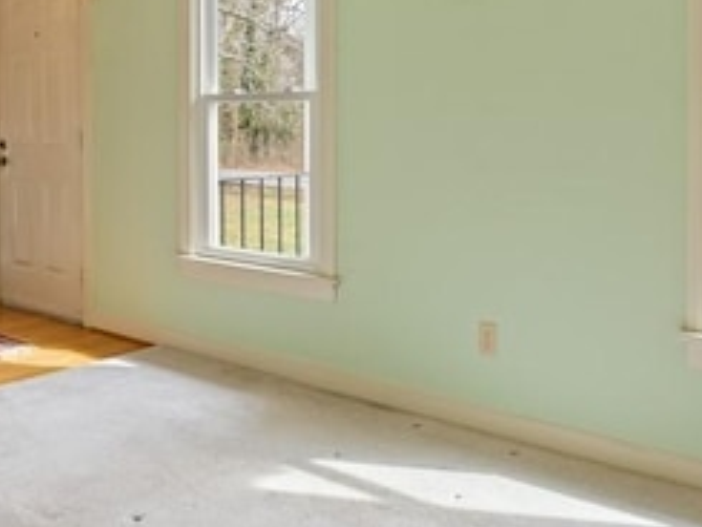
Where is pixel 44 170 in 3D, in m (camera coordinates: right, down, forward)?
(-1.82, -0.54, 5.07)

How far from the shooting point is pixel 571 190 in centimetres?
320

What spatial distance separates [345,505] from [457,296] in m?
1.01

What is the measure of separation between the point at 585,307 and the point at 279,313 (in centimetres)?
141

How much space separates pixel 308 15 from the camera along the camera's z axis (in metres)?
3.87

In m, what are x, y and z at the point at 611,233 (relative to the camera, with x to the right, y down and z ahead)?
(0.84, -0.12, 3.15)

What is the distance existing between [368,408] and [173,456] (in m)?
0.90

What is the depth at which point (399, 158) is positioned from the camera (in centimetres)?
360

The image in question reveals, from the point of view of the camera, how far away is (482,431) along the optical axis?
352 centimetres

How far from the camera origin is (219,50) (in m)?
4.24

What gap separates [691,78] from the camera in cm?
290

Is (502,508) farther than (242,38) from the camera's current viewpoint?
No

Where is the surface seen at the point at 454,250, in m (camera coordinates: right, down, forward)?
(0.37, -0.06, 3.52)

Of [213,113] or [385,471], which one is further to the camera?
[213,113]

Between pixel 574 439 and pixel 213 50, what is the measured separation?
2.34m

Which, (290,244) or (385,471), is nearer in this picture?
(385,471)

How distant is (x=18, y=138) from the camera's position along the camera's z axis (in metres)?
5.19

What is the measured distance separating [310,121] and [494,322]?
1142mm

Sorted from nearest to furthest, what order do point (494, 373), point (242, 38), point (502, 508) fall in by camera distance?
point (502, 508) → point (494, 373) → point (242, 38)

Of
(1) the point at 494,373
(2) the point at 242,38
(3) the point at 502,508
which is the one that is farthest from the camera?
(2) the point at 242,38

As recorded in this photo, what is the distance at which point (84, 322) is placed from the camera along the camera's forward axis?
16.3ft

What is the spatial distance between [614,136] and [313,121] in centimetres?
128

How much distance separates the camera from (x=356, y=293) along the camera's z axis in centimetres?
382
